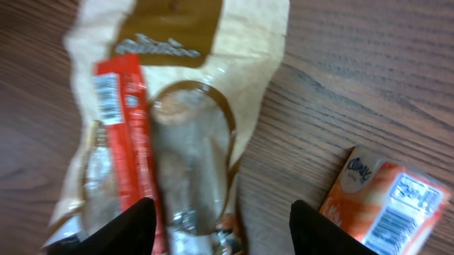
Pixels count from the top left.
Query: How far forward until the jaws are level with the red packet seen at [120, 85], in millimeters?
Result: 68 mm from the fingertips.
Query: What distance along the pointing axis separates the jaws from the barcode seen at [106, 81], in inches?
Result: 2.8 in in the pointing direction.
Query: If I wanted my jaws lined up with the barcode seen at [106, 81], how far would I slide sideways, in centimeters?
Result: Roughly 7.5 cm to the left for the barcode seen at [106, 81].
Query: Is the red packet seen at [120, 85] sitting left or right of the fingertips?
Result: Hmm, left.
